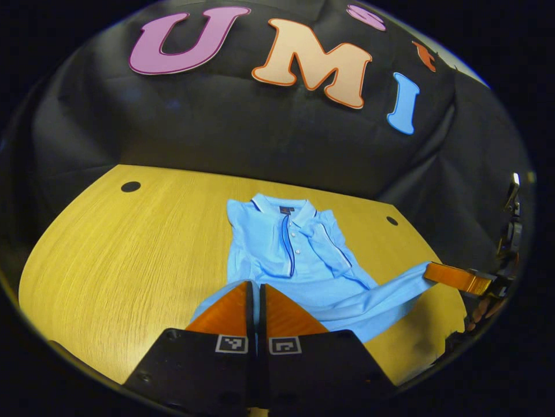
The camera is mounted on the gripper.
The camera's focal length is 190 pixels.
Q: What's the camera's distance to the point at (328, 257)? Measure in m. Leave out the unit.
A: 0.316
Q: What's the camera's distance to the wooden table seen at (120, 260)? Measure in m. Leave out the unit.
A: 0.195
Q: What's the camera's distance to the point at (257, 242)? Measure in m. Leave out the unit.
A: 0.312
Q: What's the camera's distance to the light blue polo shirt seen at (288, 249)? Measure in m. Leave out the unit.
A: 0.311
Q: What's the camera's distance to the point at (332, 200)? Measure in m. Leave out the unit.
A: 0.556
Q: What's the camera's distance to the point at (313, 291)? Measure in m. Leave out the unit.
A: 0.255
